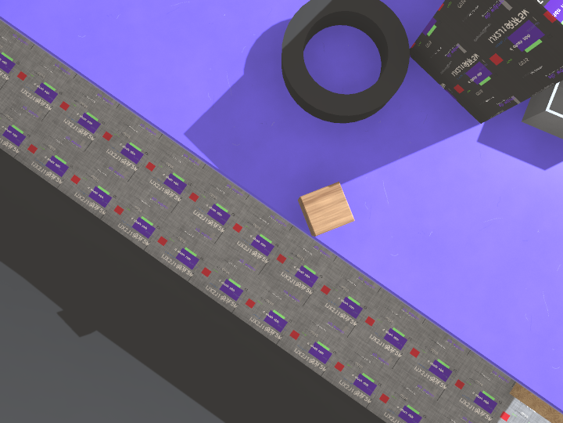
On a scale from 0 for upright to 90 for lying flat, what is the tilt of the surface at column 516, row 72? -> Around 0°
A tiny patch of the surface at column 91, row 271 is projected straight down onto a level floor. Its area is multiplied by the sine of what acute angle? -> Around 0°
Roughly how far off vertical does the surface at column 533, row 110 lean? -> Around 0°
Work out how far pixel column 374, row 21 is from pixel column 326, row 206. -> Around 17.3 centimetres
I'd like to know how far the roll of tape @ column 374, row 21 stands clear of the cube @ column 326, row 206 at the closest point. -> Around 6.0 centimetres
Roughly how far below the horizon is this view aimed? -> Around 87°
